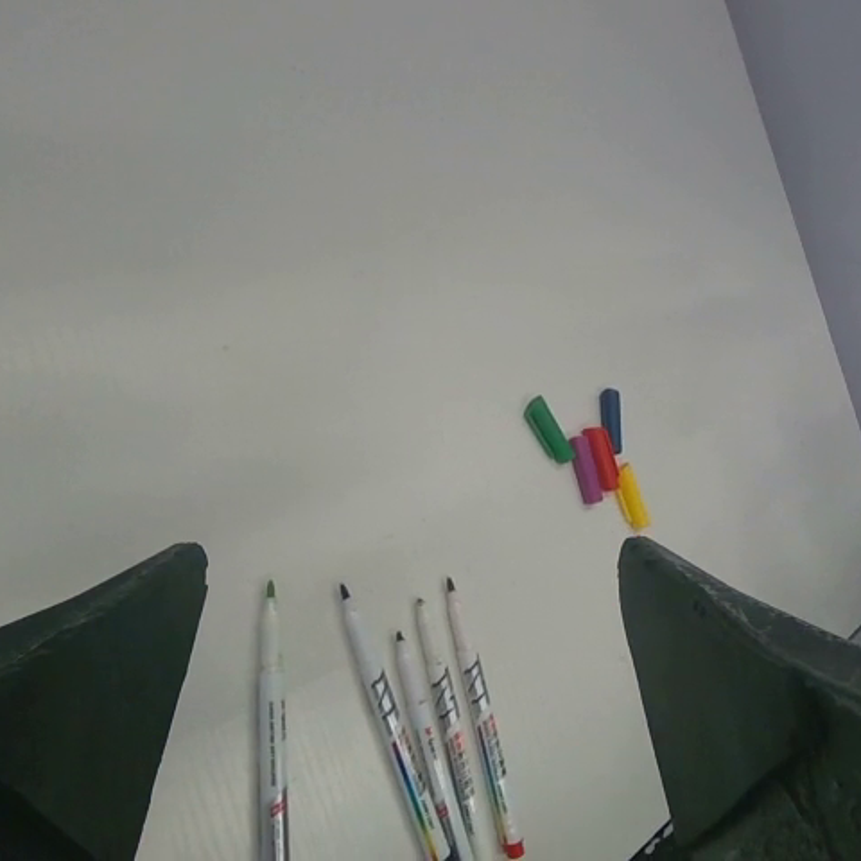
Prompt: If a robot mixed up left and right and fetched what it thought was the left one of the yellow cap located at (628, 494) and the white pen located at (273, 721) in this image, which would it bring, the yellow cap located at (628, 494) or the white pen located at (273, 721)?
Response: the yellow cap

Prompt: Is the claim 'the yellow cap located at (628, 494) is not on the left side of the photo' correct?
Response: yes

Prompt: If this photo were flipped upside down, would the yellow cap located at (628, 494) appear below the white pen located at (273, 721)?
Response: yes

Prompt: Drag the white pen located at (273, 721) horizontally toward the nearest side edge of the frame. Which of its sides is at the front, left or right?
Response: left

